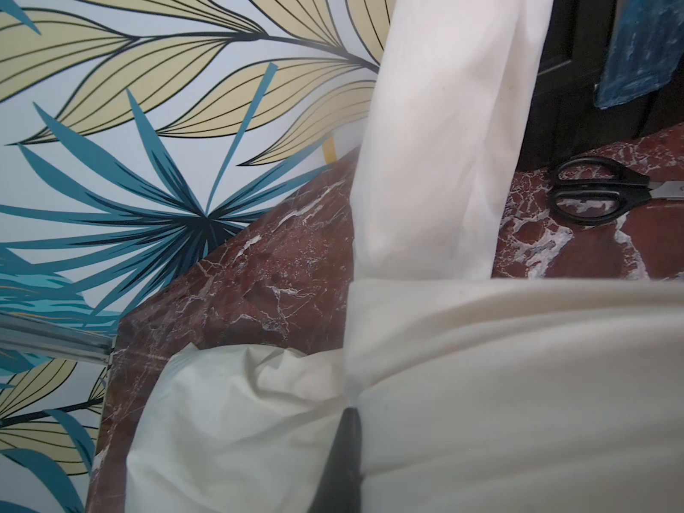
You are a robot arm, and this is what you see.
> Tell me the distance from the viewpoint to the point at (268, 435). Give it in cm. Round it. Tell me briefly.
24 cm or so.
> Any idea how far the point at (244, 181) is from the point at (516, 161) in cm? Round it. Tell me briefly.
It comes to 35 cm.
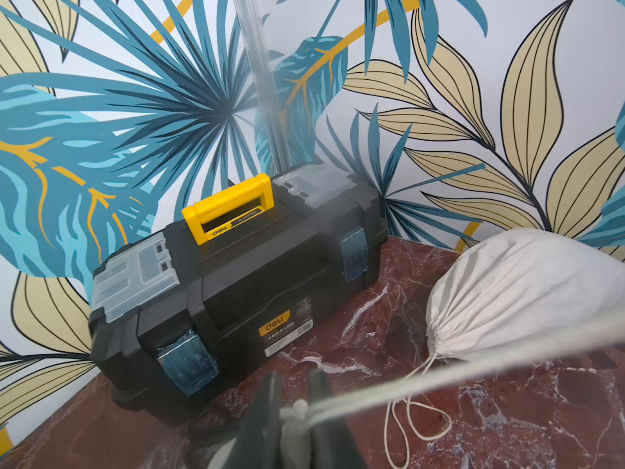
> Tell me the distance from the viewpoint to the point at (532, 42). Give it in cm. Round it. Tell me briefly.
36 cm or so.
> Any idea how far the point at (351, 83) is from the point at (116, 235) in cm? Round it. Tell me briefly.
It comes to 50 cm.
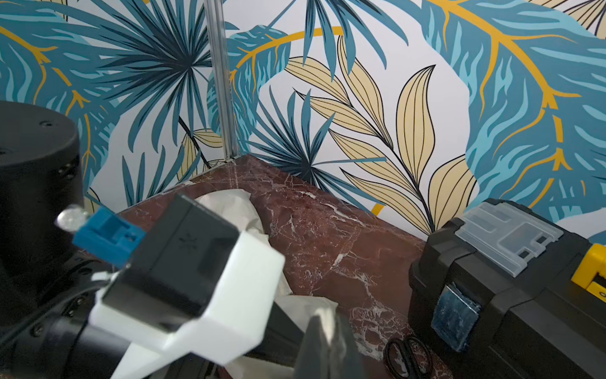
> Tell me the distance from the viewpoint to the point at (575, 215). Give it in cm. Round it. Tell me briefly.
44 cm or so.
> Any idea how far the point at (344, 284) is from the point at (83, 106) in cm? Round it. Tell me briefly.
It comes to 64 cm.
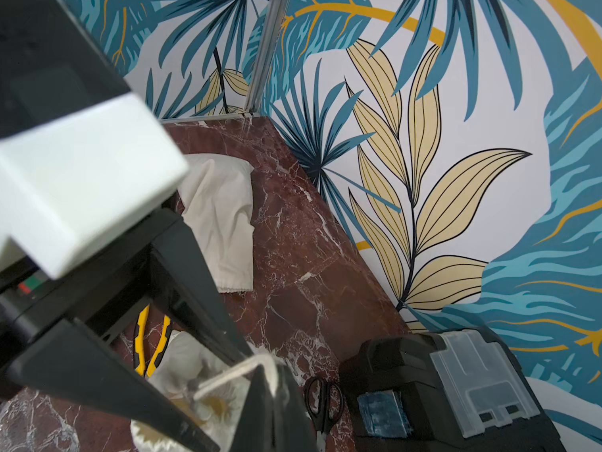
> Tell me the distance from the viewpoint to the point at (585, 17). Give it in cm. Round it. Tell me briefly.
34 cm or so.
> Any idea how far the point at (516, 203) is from the point at (299, 357) in cm? Round it. Tell me briefly.
It comes to 40 cm.
